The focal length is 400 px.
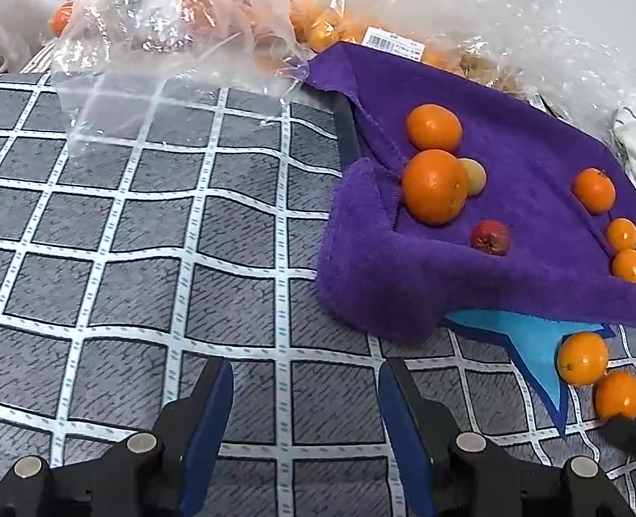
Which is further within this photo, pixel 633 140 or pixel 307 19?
pixel 633 140

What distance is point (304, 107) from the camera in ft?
0.86

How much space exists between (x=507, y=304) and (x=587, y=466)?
138 millimetres

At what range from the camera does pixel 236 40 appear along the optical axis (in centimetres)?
25.3

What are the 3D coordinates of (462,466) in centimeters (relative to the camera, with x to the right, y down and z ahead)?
(3.0, 4.2, 6.9)

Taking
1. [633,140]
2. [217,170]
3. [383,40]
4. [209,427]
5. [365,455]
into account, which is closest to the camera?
[209,427]

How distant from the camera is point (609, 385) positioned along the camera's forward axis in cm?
17.7

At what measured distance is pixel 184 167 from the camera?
20.1cm

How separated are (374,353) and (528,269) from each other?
0.294 ft

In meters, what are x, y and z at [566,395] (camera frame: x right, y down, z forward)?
(0.140, 0.076, 0.181)

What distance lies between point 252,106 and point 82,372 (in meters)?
0.19

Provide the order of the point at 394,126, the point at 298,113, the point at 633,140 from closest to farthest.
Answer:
the point at 298,113 < the point at 394,126 < the point at 633,140

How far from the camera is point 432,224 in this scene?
0.726 ft

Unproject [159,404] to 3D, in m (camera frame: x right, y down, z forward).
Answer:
(-0.056, 0.052, 0.127)

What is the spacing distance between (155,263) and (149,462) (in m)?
0.11

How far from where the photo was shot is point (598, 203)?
28.6 cm

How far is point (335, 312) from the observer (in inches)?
6.75

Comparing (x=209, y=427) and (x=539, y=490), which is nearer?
(x=539, y=490)

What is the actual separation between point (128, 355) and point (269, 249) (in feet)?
0.27

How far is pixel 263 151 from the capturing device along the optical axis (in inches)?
8.56

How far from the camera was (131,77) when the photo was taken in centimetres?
21.9

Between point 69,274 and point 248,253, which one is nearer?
point 69,274

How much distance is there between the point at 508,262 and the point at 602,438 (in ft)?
0.41
